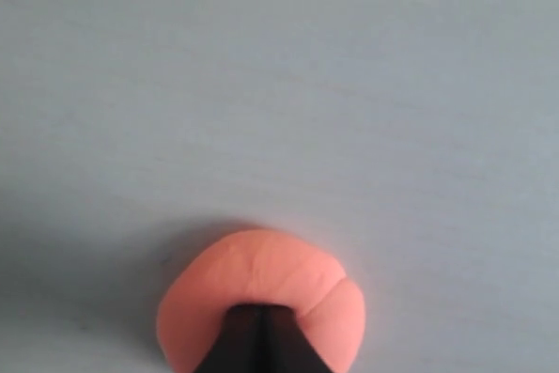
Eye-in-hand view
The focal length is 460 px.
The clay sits eleven centimetres from the camera.
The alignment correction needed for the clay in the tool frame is zero centimetres to the right and two centimetres up.
